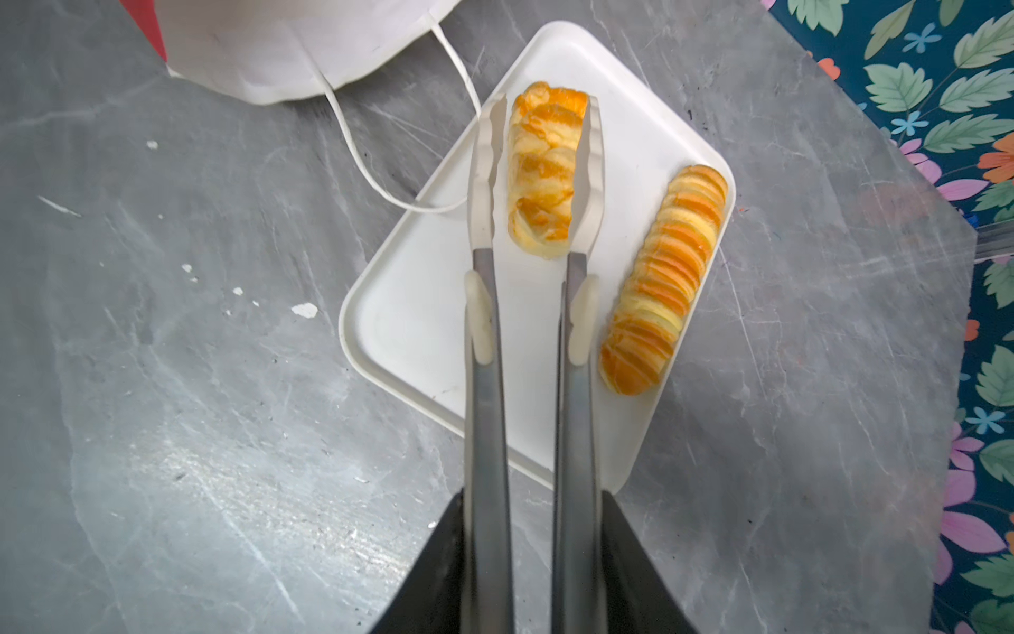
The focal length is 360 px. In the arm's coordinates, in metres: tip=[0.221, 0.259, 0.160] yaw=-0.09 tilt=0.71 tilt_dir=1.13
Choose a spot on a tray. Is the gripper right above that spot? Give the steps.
Tray: pixel (403, 309)
Spot straight below the gripper: (463, 434)
Gap right in the image ≈ -0.041 m
Gap up in the image ≈ 0.074 m
Image right, in the arm's axes = (cos(yaw), sin(yaw)) = (cos(-0.09), sin(-0.09)) = (0.996, -0.090)
Image up, in the arm's axes = (-sin(yaw), cos(yaw)) = (0.090, 0.996)
Move = gap right × image right + gap up × image up = -0.041 × (0.996, -0.090) + 0.074 × (0.090, 0.996) = (-0.034, 0.077) m
New position = tip + move = (0.221, 0.259) + (-0.034, 0.077) = (0.187, 0.336) m
Distance to move = √((-0.034)² + 0.077²) = 0.084 m
Lined up (within 0.02 m)? 0.084 ≥ 0.02, so no
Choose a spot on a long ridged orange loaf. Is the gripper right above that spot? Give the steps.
Long ridged orange loaf: pixel (660, 289)
Spot straight below the gripper: (463, 434)
Gap right in the image ≈ 0.140 m
Gap up in the image ≈ 0.093 m
Image right, in the arm's axes = (cos(yaw), sin(yaw)) = (cos(-0.09), sin(-0.09)) = (0.996, -0.090)
Image up, in the arm's axes = (-sin(yaw), cos(yaw)) = (0.090, 0.996)
Move = gap right × image right + gap up × image up = 0.140 × (0.996, -0.090) + 0.093 × (0.090, 0.996) = (0.148, 0.080) m
New position = tip + move = (0.221, 0.259) + (0.148, 0.080) = (0.369, 0.339) m
Distance to move = √(0.148² + 0.080²) = 0.168 m
Lined up (within 0.02 m)? 0.168 ≥ 0.02, so no
